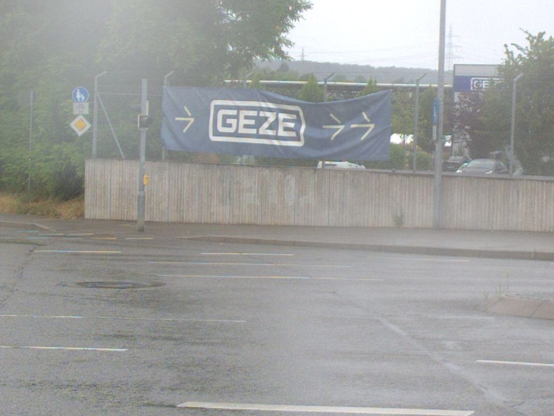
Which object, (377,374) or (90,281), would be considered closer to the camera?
(377,374)

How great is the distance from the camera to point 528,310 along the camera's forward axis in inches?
761

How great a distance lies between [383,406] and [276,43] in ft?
122

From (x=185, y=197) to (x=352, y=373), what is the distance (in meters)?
31.8

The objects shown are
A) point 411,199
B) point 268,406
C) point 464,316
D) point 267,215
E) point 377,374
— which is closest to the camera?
point 268,406

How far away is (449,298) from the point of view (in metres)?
21.7

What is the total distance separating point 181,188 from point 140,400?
3316 centimetres

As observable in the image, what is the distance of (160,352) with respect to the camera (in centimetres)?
1526

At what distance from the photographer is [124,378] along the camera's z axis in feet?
44.2

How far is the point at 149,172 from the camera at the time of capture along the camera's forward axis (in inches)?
1806

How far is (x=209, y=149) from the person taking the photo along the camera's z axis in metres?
44.6

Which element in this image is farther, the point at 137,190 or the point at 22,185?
the point at 22,185

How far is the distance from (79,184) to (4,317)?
3468 cm

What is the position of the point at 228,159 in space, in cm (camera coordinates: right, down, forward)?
(-125, -126, 4937)

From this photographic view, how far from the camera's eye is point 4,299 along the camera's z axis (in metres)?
20.9

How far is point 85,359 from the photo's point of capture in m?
14.7

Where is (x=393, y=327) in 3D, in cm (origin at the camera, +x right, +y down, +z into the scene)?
(108, 110, 1777)

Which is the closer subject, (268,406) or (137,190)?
(268,406)

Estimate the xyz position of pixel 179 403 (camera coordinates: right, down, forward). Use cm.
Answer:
(-62, 124, 1224)

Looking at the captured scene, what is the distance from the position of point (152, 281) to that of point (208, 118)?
20.6 meters

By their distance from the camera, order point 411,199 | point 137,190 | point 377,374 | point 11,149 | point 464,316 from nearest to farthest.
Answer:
point 377,374 → point 464,316 → point 411,199 → point 137,190 → point 11,149

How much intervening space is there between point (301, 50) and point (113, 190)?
6474 mm

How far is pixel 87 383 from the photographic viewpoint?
13035 millimetres
